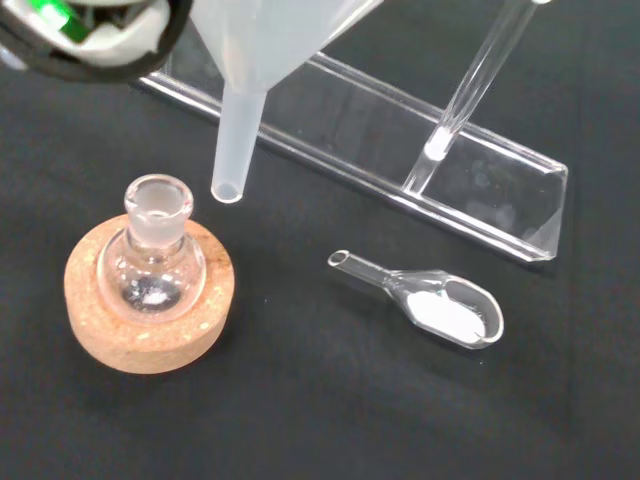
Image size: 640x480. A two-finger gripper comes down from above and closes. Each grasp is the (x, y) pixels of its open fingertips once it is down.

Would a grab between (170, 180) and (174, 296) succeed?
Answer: Yes

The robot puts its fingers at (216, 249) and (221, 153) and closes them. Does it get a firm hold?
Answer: No

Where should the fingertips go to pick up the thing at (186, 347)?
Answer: [[54, 203], [257, 249]]

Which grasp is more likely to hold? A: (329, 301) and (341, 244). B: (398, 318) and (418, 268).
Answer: B

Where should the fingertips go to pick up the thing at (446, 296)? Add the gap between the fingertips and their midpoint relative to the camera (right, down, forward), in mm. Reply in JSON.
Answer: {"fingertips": [[407, 324], [416, 267]], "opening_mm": 41, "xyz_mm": [53, 32, 362]}

